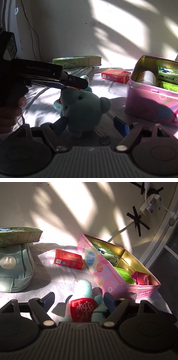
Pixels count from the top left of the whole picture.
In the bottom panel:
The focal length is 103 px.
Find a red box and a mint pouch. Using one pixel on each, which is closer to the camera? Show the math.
Red box: pixel (69, 258), depth ≈ 29.3 cm
Mint pouch: pixel (10, 267), depth ≈ 16.1 cm
Comparison: 16.1 < 29.3
Answer: mint pouch
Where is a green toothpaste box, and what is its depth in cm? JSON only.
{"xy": [9, 238], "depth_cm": 20.0}
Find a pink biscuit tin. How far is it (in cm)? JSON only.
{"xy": [108, 275], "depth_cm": 25.2}
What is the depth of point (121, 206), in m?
0.39
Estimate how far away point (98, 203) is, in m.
0.36
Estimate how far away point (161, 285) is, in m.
0.55
